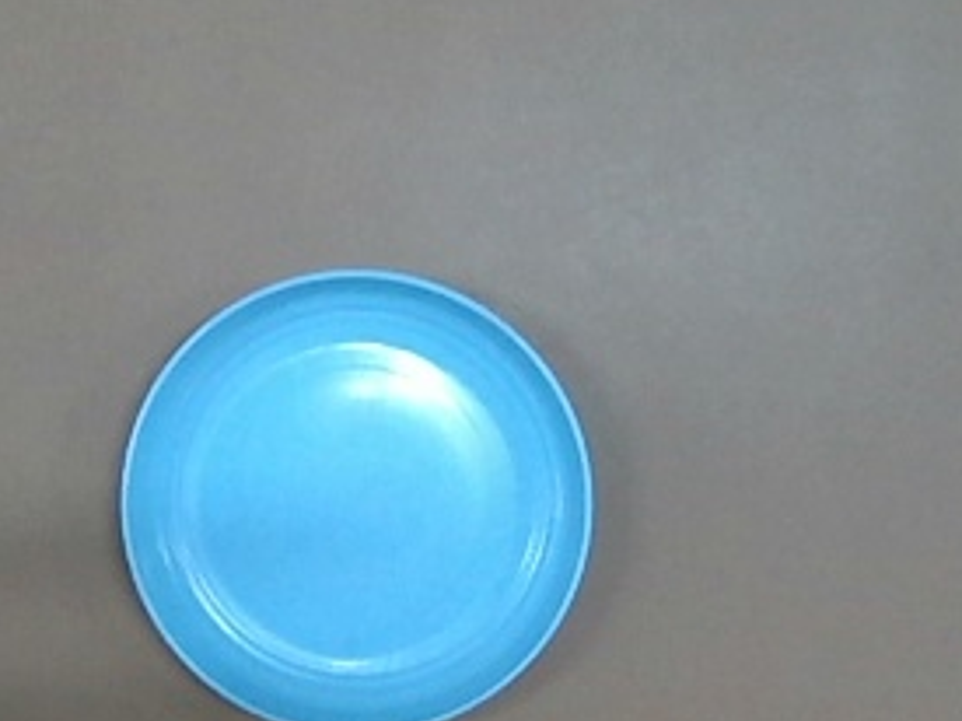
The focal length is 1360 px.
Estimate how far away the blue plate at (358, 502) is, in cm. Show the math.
Physical span ≈ 19.8 cm
Opposite edges: (120, 504), (592, 504)
Span in pixels = 592 - 120 = 472 px
Depth = focal length · physical span / span in pixels = 1360 · 19.8 / 472 = 57.1 cm
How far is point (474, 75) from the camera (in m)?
0.58
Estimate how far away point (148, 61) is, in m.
0.57
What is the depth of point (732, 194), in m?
0.58
